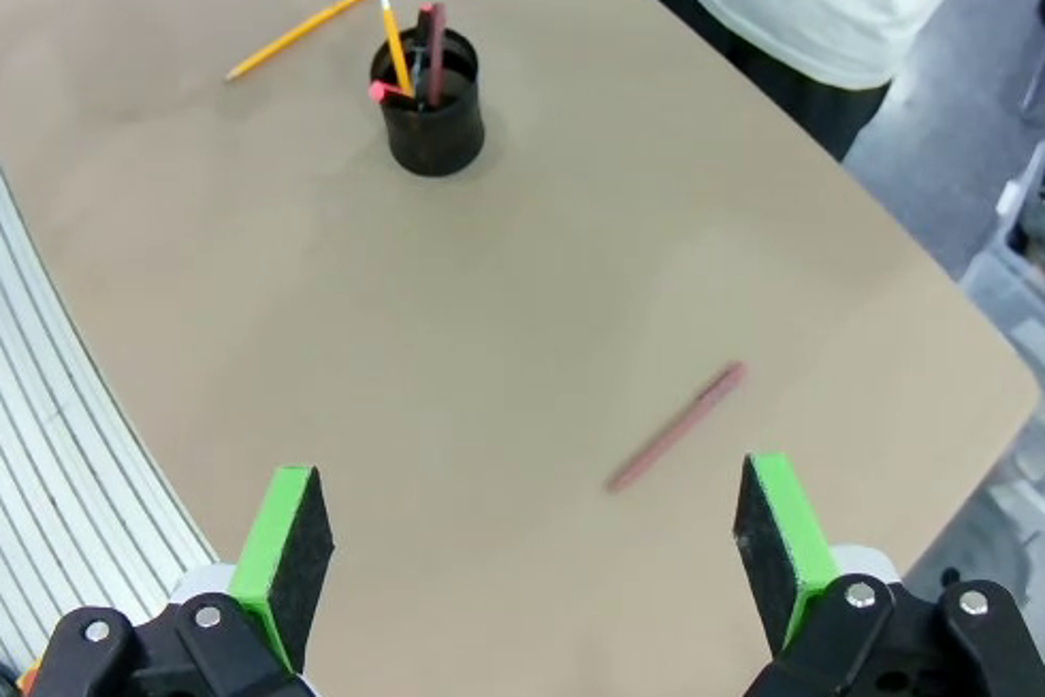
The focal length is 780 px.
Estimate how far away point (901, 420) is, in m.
0.561
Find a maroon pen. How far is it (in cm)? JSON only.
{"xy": [674, 425], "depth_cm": 56.3}
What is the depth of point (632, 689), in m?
0.493
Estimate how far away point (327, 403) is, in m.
0.574
